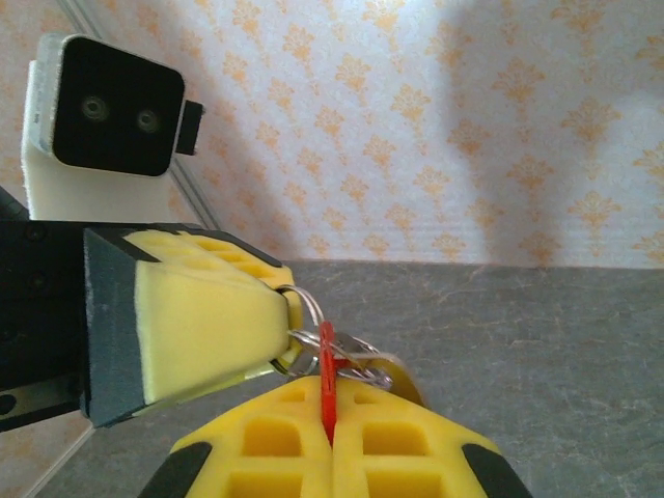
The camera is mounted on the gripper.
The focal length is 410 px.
Prompt: distance camera the surface at (596,54)
Tell me briefly.
Response: The surface at (596,54) appears at a camera distance of 17.1 inches.

Prompt: What's the distance to the key at (329,365) from the camera position? Tell me briefly.
Response: Looking through the camera, the key at (329,365) is about 3.0 inches away.

Prompt: Judging by depth only, is the surface at (31,422) nearer to the viewer than the surface at (554,125)? (yes/no)
Response: Yes.

Prompt: Measured from the camera, is the surface at (459,90) farther than the surface at (251,48)? (yes/no)
Response: No.

